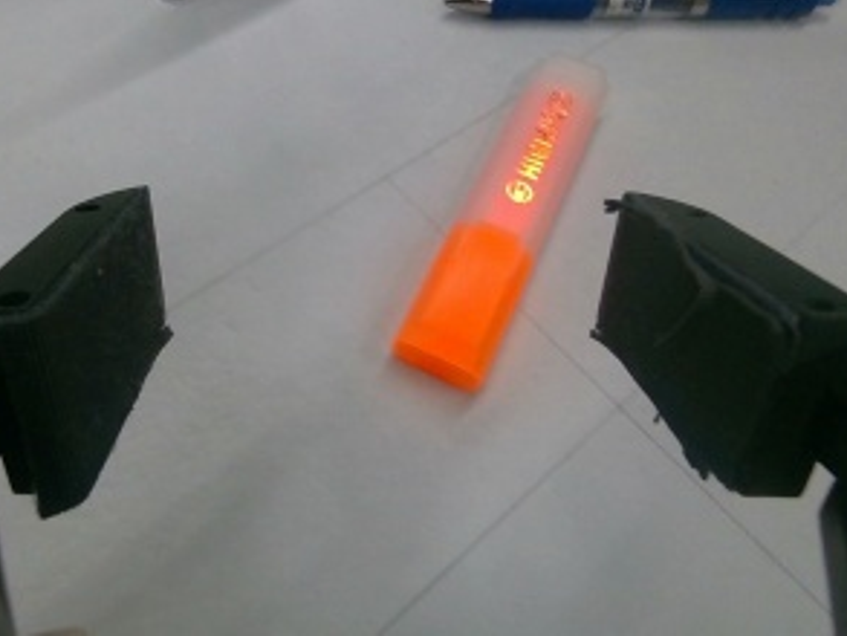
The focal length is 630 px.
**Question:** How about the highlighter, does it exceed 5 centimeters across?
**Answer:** No

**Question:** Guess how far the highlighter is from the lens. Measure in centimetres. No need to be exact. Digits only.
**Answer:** 16

